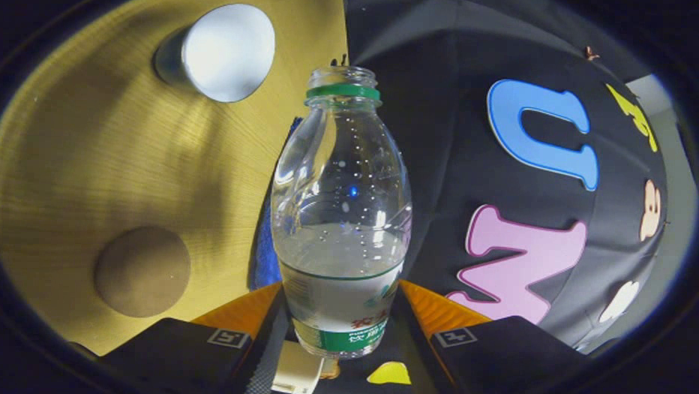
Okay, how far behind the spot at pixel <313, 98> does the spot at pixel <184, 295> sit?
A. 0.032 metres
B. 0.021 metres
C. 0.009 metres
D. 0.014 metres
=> A
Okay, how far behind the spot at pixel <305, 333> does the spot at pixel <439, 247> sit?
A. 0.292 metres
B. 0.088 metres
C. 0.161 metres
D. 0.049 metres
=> A
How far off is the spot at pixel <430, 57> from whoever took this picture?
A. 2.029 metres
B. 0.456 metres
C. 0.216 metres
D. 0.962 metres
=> B
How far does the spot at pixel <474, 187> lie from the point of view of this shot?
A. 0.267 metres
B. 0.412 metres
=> B
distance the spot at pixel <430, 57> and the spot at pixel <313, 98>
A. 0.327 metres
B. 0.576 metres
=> B
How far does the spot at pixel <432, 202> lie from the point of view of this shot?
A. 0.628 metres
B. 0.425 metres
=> B
